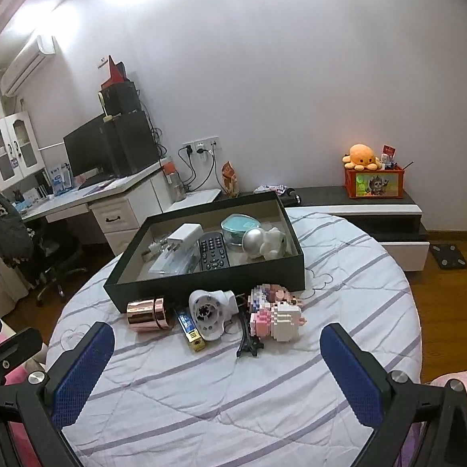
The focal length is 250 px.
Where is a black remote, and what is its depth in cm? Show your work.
Position in the image: (214, 258)
Edge pixels: (200, 252), (226, 249)
Apparent size = √((226 - 200)² + (252 - 249)²) = 26 px
True size ≈ 4.4 cm
Depth = focal length × true size / apparent size = 250 × 4.4 / 26 = 42.3 cm
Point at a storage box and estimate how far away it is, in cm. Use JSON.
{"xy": [363, 184], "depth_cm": 107.9}
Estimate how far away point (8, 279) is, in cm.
181.0
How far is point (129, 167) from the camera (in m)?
1.324
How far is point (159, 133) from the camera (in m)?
1.489
